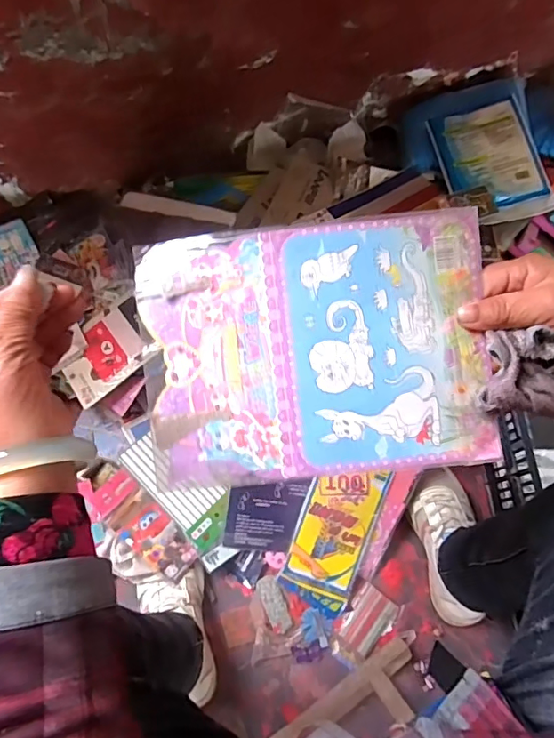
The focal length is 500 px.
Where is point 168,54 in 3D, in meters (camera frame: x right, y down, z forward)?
(-0.151, -0.439, 0.695)

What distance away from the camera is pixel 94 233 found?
83.3cm

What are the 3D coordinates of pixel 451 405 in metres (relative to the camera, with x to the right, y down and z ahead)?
(0.119, 0.024, 0.341)

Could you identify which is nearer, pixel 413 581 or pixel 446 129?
pixel 413 581

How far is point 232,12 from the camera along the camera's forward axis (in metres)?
0.67

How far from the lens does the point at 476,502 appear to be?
0.79m

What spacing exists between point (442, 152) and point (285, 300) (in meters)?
0.66

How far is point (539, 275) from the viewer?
0.33 metres

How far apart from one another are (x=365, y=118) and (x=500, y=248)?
1.183 feet

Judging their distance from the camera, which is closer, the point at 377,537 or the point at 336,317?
the point at 336,317

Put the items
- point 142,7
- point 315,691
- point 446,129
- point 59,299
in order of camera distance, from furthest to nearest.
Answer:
1. point 446,129
2. point 315,691
3. point 142,7
4. point 59,299

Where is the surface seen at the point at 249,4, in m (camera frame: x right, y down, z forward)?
(-0.037, -0.488, 0.666)

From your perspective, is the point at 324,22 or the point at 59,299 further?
the point at 324,22

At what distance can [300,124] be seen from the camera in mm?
891

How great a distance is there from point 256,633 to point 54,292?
58.8 centimetres

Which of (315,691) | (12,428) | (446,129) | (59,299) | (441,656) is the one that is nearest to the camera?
(12,428)

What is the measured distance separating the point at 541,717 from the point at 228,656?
466 mm

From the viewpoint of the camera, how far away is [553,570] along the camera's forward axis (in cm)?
39.7

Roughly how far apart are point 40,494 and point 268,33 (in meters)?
0.71

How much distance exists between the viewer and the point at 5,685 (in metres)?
0.24

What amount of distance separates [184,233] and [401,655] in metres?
0.69

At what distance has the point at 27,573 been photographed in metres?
0.26

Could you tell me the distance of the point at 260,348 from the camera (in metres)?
0.34
